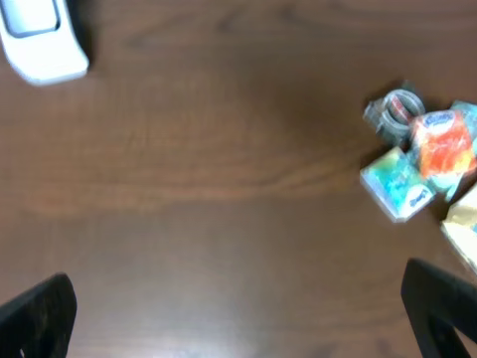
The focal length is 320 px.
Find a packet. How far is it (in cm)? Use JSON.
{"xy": [393, 180], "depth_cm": 38.4}
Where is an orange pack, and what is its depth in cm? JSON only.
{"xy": [443, 140], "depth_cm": 37.1}
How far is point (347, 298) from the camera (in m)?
0.39
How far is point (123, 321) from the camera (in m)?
0.39
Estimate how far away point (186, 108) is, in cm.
45.1
